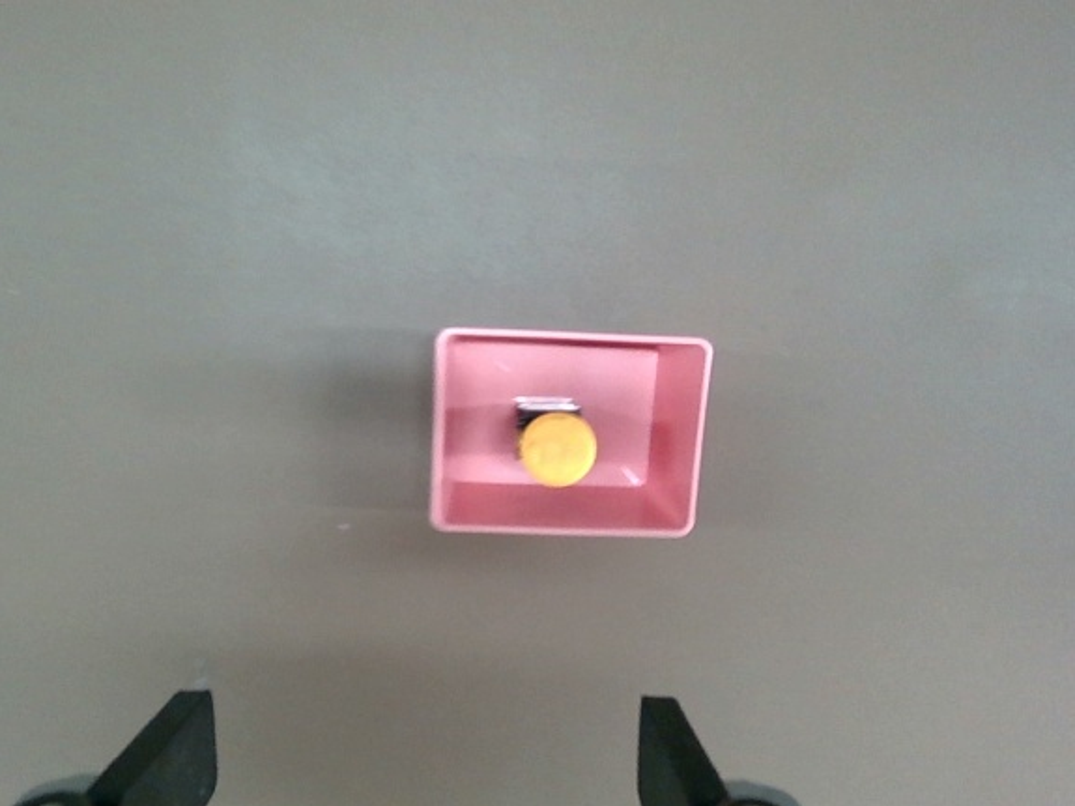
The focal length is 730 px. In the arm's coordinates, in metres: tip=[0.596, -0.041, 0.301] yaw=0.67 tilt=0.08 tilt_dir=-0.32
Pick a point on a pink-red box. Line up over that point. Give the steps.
Pink-red box: pixel (479, 444)
Where the gripper would land: (438, 485)
Gap right in the picture ~ 0.026 m
Gap up in the picture ~ 0.010 m
Picture right, in the arm's axes = (cos(yaw), sin(yaw)) = (cos(0.67), sin(0.67)) = (0.784, 0.621)
Picture up, in the arm's axes = (-sin(yaw), cos(yaw)) = (-0.621, 0.784)
Move = gap right * picture right + gap up * picture up = 0.026 * (0.784, 0.621) + 0.010 * (-0.621, 0.784) = (0.014, 0.024) m
New position = tip + move = (0.596, -0.041) + (0.014, 0.024) = (0.610, -0.017) m
Distance to move = sqrt(0.014**2 + 0.024**2) = 0.028 m
Lined up before the move (within 0.02 m)? 0.028 >= 0.02, so no
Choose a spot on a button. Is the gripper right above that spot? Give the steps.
Button: pixel (554, 447)
Where the gripper would land: (438, 485)
Gap right in the picture ~ 0.061 m
Gap up in the picture ~ 0.022 m
Picture right, in the arm's axes = (cos(yaw), sin(yaw)) = (cos(0.67), sin(0.67)) = (0.784, 0.621)
Picture up, in the arm's axes = (-sin(yaw), cos(yaw)) = (-0.621, 0.784)
Move = gap right * picture right + gap up * picture up = 0.061 * (0.784, 0.621) + 0.022 * (-0.621, 0.784) = (0.034, 0.055) m
New position = tip + move = (0.596, -0.041) + (0.034, 0.055) = (0.630, 0.014) m
Distance to move = sqrt(0.034**2 + 0.055**2) = 0.065 m
Lined up (within 0.02 m)? 0.065 >= 0.02, so no
